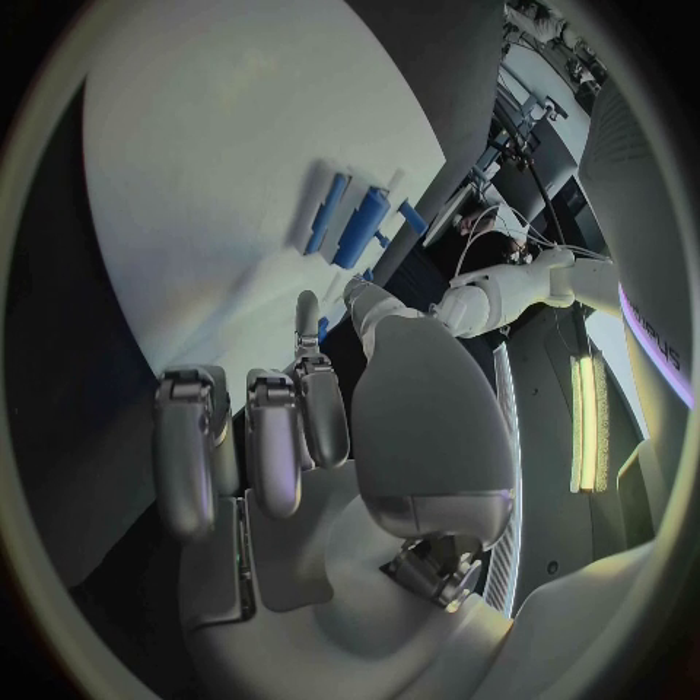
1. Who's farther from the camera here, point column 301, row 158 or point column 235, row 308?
point column 235, row 308
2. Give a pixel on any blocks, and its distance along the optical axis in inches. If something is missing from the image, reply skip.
column 350, row 222, 5.3 inches
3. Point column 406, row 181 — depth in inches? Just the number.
7.5
